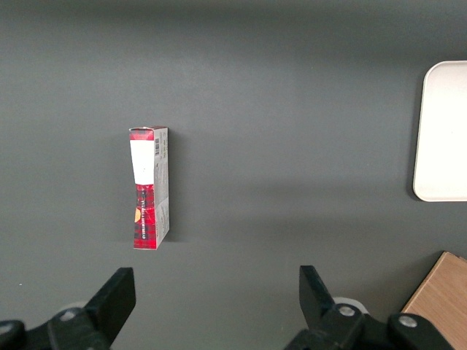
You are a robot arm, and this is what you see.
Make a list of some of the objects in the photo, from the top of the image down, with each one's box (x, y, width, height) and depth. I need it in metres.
1. white tray: [414, 61, 53, 140], 0.541 m
2. red and white box: [129, 126, 40, 123], 0.429 m
3. brown wooden block: [402, 252, 65, 98], 0.537 m

